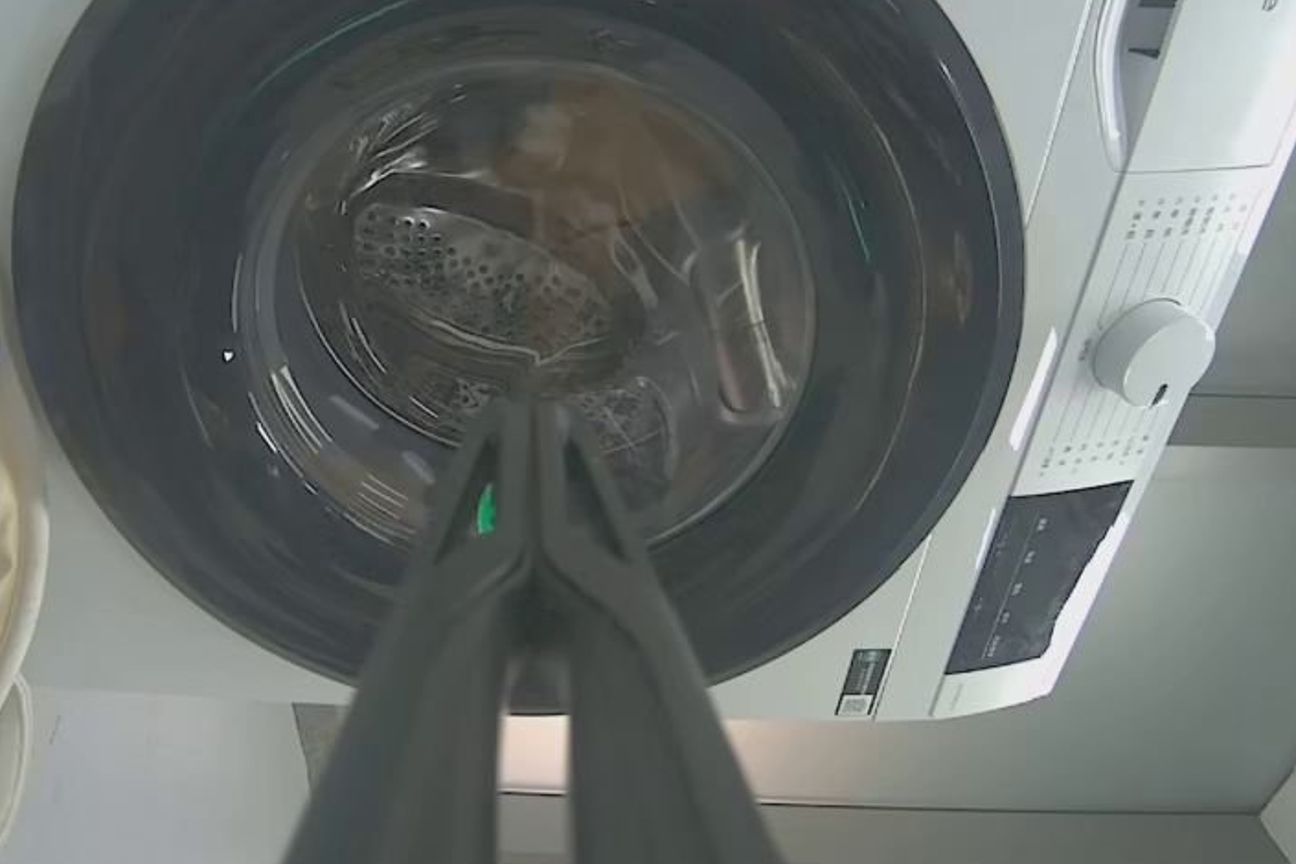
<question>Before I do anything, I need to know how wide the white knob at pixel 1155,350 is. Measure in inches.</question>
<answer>2.0 in</answer>
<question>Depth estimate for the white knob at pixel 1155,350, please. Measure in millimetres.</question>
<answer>457 mm</answer>
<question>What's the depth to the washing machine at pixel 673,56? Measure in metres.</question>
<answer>0.422 m</answer>
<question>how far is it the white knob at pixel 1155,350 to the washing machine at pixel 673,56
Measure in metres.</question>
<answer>0.288 m</answer>
